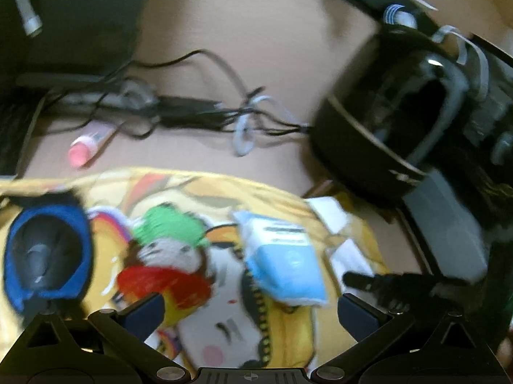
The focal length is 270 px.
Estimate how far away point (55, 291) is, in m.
0.180
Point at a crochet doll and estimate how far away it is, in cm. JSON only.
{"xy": [169, 251], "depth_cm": 19.5}
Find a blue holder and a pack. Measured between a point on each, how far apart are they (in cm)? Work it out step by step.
Blue holder: pixel (45, 254), depth ≈ 18.0 cm
Pack: pixel (282, 265), depth ≈ 25.3 cm
Offset across the image ≈ 20.1 cm
Depth offset = 25.3 - 18.0 = 7.3 cm
Straight-line distance = √(offset across the image² + depth offset²) = √(20.1² + 7.3²) = 21.4 cm
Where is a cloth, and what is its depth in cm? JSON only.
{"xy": [286, 331], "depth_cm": 26.0}
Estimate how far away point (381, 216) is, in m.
0.481
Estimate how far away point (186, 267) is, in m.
0.190
